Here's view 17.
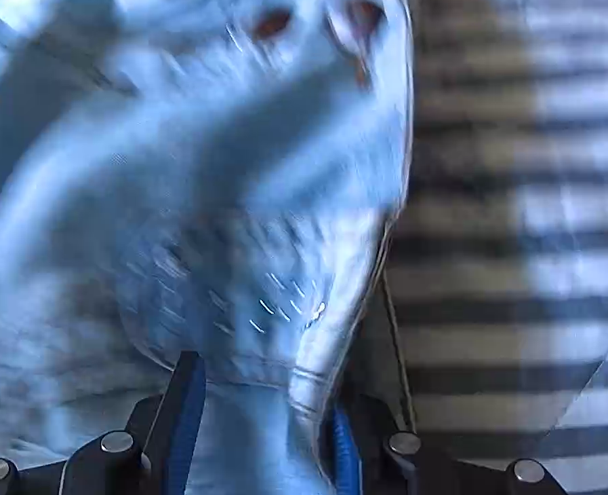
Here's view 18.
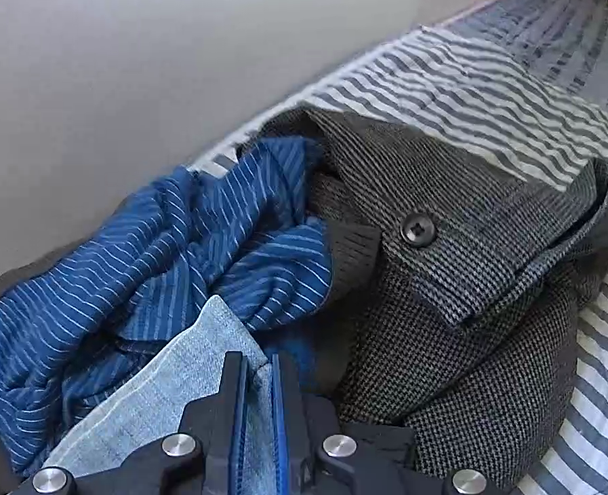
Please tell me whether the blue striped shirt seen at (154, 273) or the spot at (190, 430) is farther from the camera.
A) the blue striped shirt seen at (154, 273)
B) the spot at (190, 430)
A
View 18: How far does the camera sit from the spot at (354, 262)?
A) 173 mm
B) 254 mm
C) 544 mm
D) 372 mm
A
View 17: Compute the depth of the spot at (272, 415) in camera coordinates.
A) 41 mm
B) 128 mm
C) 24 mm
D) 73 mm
B
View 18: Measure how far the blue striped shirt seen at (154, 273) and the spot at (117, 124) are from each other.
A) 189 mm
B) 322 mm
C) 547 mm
A
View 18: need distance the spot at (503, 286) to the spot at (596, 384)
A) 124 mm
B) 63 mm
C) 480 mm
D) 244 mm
A
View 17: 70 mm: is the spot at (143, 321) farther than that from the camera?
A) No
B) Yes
B
